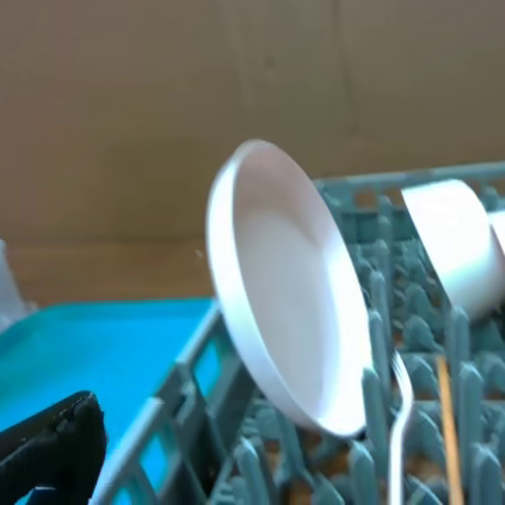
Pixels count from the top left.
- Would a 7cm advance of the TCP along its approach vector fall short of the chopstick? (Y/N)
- Y
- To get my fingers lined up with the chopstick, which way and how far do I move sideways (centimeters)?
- Looks like 7.7cm to the right.
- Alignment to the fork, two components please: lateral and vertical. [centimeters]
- Jog 4.6cm to the right and 13.4cm down.
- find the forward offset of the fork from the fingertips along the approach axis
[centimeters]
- It's 12.8cm.
